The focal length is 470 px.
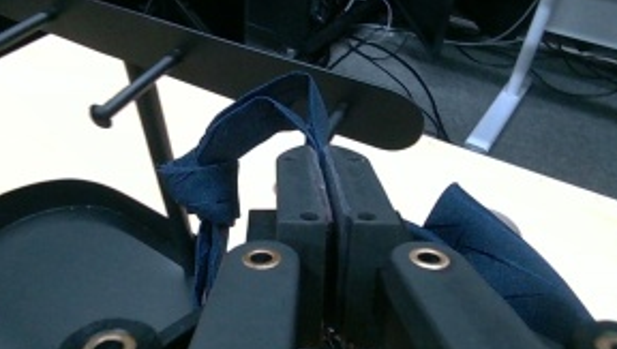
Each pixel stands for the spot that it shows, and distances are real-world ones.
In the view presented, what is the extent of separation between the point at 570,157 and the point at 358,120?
1449 mm

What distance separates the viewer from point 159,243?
0.326m

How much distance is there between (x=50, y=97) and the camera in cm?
46.3

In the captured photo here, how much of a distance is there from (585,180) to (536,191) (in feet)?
3.639

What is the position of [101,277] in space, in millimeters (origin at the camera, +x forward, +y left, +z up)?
(308, 140, -70)

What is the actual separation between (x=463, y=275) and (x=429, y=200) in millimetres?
311

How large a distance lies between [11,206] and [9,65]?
261 mm

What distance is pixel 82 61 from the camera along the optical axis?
1.693ft

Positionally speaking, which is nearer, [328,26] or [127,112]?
[127,112]

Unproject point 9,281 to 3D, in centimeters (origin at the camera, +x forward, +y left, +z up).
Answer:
(30.3, 20.3, -7.3)

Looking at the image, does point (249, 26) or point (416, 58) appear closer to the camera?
point (249, 26)

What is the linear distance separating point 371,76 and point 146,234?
1.430 m

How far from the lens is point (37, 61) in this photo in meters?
0.514

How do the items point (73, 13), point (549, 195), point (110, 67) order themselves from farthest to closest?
1. point (110, 67)
2. point (549, 195)
3. point (73, 13)

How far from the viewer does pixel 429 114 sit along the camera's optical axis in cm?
152.2

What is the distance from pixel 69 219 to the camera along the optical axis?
0.341m

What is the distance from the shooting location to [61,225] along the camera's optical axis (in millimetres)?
337

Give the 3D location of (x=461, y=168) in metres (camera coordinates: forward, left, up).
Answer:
(0.398, -0.127, 0.005)

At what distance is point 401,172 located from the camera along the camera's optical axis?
0.391 meters

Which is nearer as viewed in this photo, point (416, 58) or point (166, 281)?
point (166, 281)

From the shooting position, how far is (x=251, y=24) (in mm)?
1487

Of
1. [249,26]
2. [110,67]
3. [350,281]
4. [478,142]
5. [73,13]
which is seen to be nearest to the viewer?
[350,281]

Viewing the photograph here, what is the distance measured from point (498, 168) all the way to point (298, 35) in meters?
1.300
